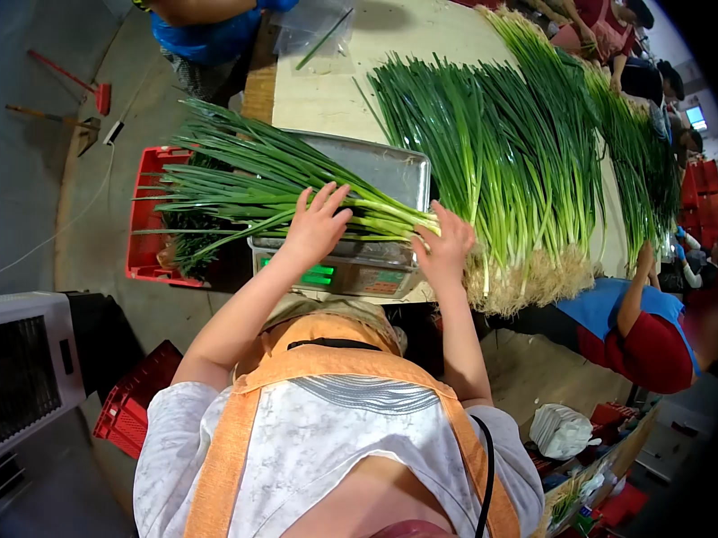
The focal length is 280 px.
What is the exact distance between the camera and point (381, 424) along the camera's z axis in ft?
0.73

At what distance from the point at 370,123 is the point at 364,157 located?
0.21 meters

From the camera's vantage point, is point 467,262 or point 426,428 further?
point 467,262

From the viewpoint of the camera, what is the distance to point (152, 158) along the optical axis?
970 millimetres

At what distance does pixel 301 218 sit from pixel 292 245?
4.6 centimetres

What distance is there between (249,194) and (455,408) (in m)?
0.45

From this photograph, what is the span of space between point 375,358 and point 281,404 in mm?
109

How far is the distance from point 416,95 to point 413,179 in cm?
30.0

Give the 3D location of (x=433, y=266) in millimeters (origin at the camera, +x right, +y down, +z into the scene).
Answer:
(121, -3, 438)

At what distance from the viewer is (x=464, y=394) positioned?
39.2 centimetres

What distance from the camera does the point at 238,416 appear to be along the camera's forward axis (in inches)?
7.67

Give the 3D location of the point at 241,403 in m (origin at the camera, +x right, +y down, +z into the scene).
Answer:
(-0.100, 0.121, 0.209)

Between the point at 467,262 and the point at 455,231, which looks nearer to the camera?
the point at 455,231

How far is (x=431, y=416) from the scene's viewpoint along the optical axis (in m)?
0.23

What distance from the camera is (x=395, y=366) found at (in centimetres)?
26.9

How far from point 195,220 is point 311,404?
879mm

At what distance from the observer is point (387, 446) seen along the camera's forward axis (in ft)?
0.68

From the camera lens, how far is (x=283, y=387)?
0.726 ft

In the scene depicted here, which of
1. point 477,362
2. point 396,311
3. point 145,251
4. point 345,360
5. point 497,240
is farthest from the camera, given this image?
point 396,311

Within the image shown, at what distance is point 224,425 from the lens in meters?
0.18

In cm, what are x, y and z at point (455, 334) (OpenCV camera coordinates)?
(15.9, 10.6, 42.4)

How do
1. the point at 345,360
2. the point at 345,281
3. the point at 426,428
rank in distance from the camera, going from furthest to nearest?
1. the point at 345,281
2. the point at 345,360
3. the point at 426,428

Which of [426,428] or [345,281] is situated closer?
[426,428]
